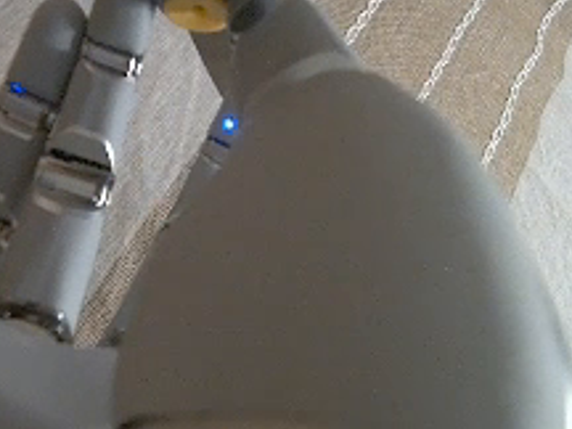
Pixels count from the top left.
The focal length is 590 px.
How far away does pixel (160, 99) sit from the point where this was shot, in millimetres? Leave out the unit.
506
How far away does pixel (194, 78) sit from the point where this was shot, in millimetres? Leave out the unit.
533
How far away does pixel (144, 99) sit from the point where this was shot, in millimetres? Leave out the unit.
495
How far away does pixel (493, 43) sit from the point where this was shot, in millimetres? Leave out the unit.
823
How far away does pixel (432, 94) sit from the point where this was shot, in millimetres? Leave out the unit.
715
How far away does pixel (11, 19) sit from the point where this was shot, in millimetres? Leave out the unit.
452
